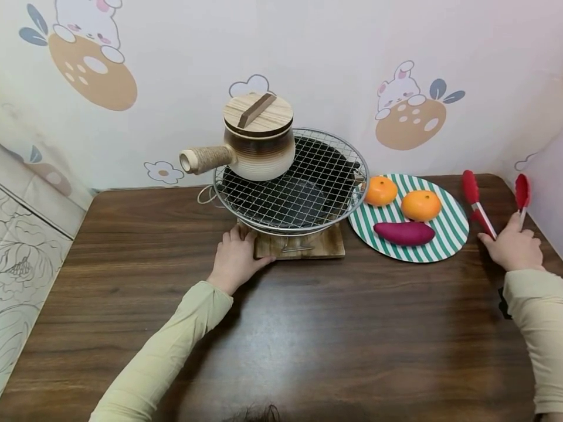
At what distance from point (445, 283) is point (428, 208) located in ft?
0.53

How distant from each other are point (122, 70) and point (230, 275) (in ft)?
1.27

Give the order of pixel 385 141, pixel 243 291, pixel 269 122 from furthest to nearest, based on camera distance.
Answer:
pixel 385 141
pixel 243 291
pixel 269 122

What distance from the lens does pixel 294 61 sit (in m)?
0.85

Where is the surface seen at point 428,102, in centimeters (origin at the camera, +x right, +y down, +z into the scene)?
(27.1, -22.2, 51.0)

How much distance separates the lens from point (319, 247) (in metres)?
0.53

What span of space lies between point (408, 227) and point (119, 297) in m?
0.57

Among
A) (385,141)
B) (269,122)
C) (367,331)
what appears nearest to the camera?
(269,122)

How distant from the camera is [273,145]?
40.5cm

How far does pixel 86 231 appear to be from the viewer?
0.60 metres

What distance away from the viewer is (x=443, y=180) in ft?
2.18

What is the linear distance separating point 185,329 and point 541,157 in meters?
0.76

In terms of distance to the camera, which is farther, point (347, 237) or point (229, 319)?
point (347, 237)

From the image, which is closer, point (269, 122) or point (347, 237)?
point (269, 122)

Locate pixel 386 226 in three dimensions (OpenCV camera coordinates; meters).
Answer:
(0.208, 0.034, 0.547)

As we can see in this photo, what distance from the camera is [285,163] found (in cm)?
42.6

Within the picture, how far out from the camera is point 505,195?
0.65m

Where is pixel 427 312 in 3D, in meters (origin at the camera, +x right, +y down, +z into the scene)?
(0.255, 0.197, 0.483)

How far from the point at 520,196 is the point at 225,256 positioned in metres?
0.63

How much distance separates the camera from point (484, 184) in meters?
0.70

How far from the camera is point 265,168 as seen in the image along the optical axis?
1.357 ft

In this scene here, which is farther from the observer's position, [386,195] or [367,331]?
[386,195]

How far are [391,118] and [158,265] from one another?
1.866 feet
